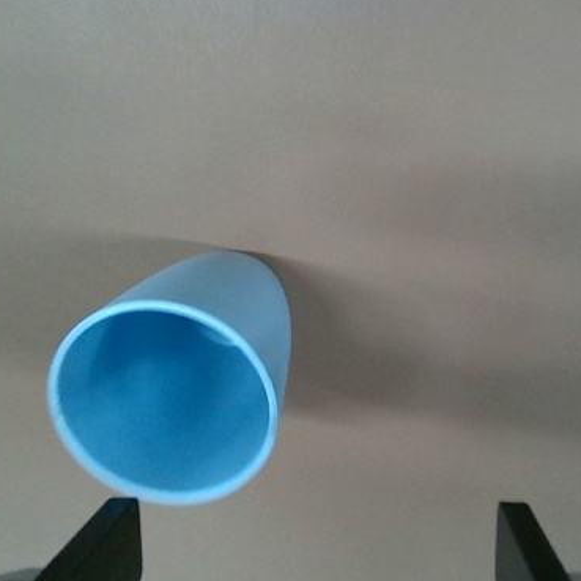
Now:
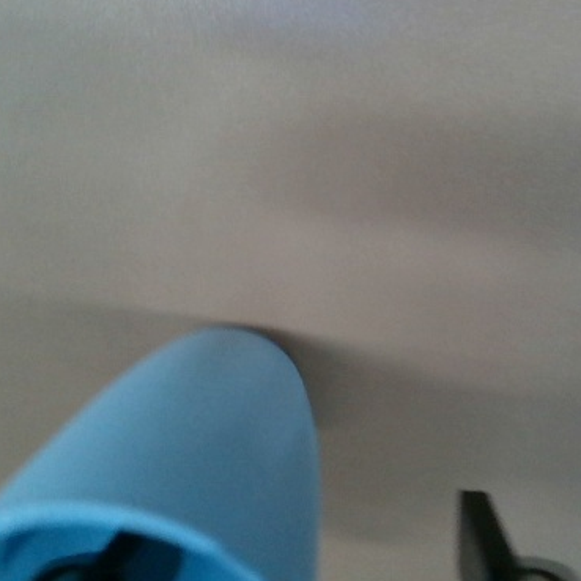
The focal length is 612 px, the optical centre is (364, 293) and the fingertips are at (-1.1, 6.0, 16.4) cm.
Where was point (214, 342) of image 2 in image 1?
[219, 258]
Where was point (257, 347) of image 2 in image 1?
[254, 264]
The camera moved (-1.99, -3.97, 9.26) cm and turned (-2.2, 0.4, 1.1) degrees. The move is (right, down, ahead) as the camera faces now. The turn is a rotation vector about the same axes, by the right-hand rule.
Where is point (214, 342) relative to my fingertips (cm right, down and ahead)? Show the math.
Match in image 1: (219, 258)
Lens distortion: small
With the camera's turn undone = (219, 258) rotated by (2.2, -0.4, -1.1) degrees = (213, 237)
Parallax in y = 237 − 342 = -105 px
Pixels from centre = 237 − 293 = -56 px
Depth = (focal length × move down − pixels from centre × move ahead) / parallax = (612 × (-3.97) − (-56) × 9.26) / (-105) = (-2429.64 − (-518.56)) / (-105) = -1911.08 / (-105) = 18.2 cm
Right of the camera = (x − centre x) × depth / focal length = (214 − 364) × 18.2 / 612 = -4.5 cm
Down from the camera = (y − centre y) × depth / focal length = (342 − 293) × 18.2 / 612 = 1.5 cm
Offset = (right, down, depth) − fingertips = (-4.5, 1.5, 18.2) − (-1.1, 6.0, 16.4) = (-3.4, -4.5, 1.8) cm
Would the fingertips close on that exact spot? no
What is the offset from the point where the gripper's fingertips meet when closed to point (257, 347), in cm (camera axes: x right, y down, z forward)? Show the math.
Match in image 1: (254, 264)
Lens distortion: small
With the camera's turn undone = (254, 264) rotated by (2.2, -0.4, -1.1) degrees = (249, 243)
Parallax in y = 243 − 347 = -104 px
Pixels from centre = 243 − 293 = -50 px
Depth = (focal length × move down − pixels from centre × move ahead) / parallax = (612 × (-3.97) − (-50) × 9.26) / (-104) = (-2429.64 − (-463)) / (-104) = -1966.64 / (-104) = 18.9 cm
Right of the camera = (x − centre x) × depth / focal length = (257 − 364) × 18.9 / 612 = -3.3 cm
Down from the camera = (y − centre y) × depth / focal length = (347 − 293) × 18.9 / 612 = 1.7 cm
Offset = (right, down, depth) − fingertips = (-3.3, 1.7, 18.9) − (-1.1, 6.0, 16.4) = (-2.2, -4.3, 2.5) cm
Would the fingertips close on that exact spot? no
